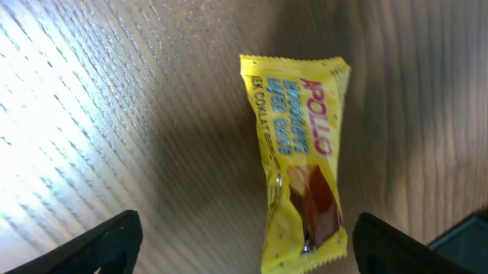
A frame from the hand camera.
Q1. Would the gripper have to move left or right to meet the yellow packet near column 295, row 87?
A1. Right

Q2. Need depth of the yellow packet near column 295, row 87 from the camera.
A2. 4.1 inches

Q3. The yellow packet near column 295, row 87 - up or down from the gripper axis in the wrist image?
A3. Up

